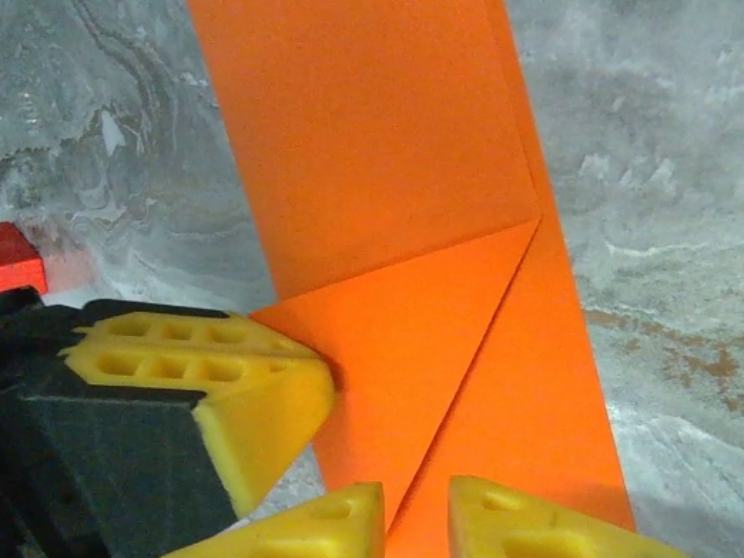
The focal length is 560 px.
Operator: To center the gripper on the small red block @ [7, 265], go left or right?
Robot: left
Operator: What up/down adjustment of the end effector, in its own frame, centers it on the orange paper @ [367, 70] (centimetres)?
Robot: 6.4cm up
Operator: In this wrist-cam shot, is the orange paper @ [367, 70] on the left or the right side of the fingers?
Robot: left
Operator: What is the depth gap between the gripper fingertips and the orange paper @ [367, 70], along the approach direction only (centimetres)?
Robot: 6.8cm
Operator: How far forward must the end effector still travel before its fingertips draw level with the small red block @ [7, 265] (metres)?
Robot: 0.257m
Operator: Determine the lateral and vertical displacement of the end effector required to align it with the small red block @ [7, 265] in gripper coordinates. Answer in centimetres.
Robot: 25.7cm left, 6.0cm down
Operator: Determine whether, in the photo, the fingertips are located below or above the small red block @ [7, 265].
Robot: below
